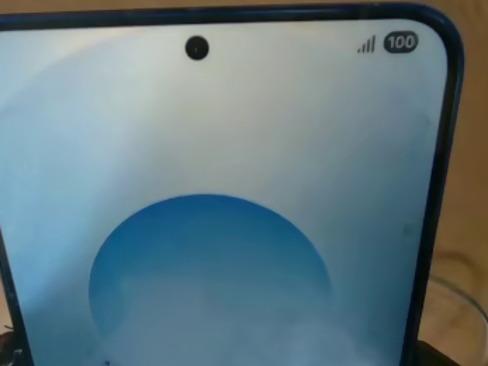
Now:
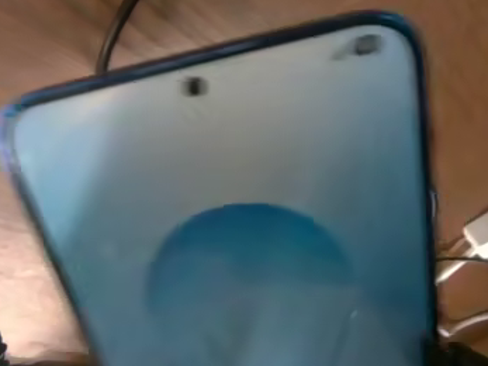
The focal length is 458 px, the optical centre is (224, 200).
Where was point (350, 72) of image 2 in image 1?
moved
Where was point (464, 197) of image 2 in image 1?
out of view
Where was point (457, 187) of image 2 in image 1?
out of view
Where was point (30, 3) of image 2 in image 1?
hidden
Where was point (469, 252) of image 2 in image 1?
out of view
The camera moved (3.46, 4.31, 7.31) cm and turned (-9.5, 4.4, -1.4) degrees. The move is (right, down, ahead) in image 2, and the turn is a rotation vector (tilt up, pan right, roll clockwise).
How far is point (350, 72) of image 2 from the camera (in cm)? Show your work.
Same point in image 1: it moved, so can't triangulate
Estimated depth ~ 7.7 cm
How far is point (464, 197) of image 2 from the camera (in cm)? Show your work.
Same point in image 1: out of view, so can't triangulate
Estimated depth ~ 37.6 cm
